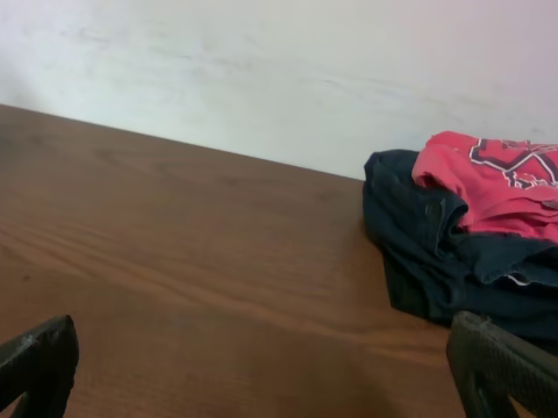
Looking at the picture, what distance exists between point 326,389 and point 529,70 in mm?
496

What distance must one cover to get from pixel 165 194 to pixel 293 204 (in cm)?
16.9

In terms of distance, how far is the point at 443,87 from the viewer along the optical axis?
1.771 ft

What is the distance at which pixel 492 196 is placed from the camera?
0.342m

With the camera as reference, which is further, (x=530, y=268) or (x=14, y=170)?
(x=14, y=170)

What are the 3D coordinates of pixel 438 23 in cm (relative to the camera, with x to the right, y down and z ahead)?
(21.0, -24.4, 50.4)

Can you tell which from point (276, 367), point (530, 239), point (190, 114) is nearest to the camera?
point (276, 367)

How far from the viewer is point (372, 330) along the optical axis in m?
0.342

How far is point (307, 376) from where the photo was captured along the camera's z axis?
0.945ft

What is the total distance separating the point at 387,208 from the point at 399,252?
5.2 cm

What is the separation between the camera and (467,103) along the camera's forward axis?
21.48 inches

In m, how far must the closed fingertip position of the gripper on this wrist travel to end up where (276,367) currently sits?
0.214

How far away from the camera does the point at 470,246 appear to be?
0.324 m

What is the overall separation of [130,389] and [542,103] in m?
0.604

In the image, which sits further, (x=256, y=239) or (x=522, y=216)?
(x=256, y=239)

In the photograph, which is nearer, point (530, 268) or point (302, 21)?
point (530, 268)

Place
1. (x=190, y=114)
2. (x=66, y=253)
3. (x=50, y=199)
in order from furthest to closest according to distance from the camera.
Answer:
(x=190, y=114), (x=50, y=199), (x=66, y=253)

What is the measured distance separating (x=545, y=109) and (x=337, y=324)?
44.2 cm

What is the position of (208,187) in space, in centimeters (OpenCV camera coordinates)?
(-9.7, -3.0, 51.4)

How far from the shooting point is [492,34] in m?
0.502

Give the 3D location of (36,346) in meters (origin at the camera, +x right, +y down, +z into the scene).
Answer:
(-0.051, 0.029, 0.076)

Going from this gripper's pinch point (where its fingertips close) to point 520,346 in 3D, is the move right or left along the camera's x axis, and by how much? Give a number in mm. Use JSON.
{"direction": "right", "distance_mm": 52}

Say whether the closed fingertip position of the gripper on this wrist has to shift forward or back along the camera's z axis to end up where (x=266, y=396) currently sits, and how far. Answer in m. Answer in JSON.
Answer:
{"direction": "forward", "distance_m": 0.174}

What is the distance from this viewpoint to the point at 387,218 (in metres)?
0.415

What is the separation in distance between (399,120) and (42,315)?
51.1cm

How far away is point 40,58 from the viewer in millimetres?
604

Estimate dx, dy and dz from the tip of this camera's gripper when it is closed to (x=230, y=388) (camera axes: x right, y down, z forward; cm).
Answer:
(-3.0, 9.4, 17.3)
